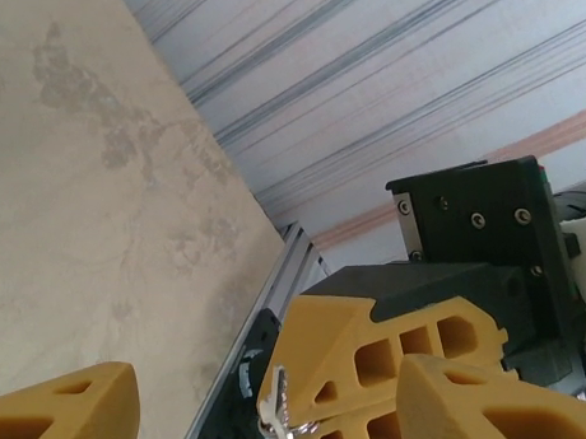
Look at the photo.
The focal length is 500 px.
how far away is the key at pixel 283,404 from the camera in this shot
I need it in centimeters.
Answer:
12.5 centimetres
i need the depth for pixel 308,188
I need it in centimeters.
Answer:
77.8 centimetres
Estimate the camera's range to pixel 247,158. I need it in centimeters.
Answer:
77.6 centimetres
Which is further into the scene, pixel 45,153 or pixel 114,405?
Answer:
pixel 45,153
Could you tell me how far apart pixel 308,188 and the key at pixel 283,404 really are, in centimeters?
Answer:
66.0 centimetres
